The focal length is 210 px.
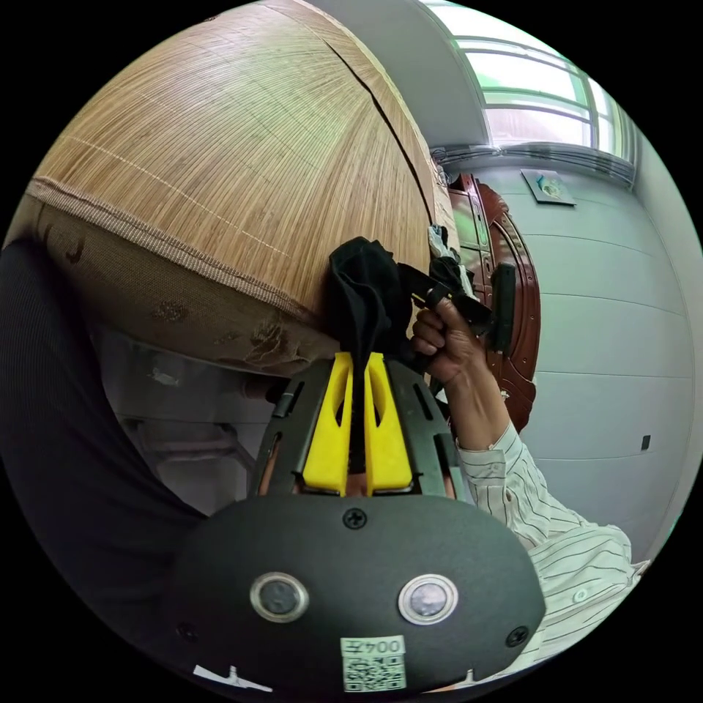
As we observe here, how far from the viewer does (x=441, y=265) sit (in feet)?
3.582

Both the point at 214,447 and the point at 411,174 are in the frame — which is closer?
the point at 214,447

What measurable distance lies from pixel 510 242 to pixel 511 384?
168.3 centimetres

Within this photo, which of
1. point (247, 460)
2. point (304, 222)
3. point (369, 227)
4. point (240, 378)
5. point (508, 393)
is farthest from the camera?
point (508, 393)

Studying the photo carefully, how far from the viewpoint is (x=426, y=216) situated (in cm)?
110.0

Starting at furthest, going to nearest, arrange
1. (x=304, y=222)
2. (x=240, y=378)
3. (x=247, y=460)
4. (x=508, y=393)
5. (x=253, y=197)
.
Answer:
(x=508, y=393)
(x=240, y=378)
(x=247, y=460)
(x=304, y=222)
(x=253, y=197)

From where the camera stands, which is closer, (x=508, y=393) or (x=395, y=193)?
(x=395, y=193)

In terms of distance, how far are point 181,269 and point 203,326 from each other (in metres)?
0.086

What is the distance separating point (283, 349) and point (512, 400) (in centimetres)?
205.7

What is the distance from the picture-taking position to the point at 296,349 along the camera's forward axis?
1.118 feet

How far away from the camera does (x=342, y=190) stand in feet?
1.135

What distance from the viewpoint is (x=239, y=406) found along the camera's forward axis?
2.697 ft

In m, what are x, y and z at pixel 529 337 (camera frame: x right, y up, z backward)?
(1.629, 0.182, -1.524)

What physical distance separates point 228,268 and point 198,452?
62.5 centimetres

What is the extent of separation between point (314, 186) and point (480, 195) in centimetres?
325.9

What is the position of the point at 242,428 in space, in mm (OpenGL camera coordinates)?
(-526, -331, -830)

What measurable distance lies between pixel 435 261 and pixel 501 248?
1.573 meters

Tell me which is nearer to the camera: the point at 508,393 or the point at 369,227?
the point at 369,227

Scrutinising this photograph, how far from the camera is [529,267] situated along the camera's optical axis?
5.453 ft

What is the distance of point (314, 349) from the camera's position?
362 millimetres

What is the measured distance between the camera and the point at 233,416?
2.605 ft

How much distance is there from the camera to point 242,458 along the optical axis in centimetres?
59.3

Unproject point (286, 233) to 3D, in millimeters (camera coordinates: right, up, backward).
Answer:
(-93, 165, -238)
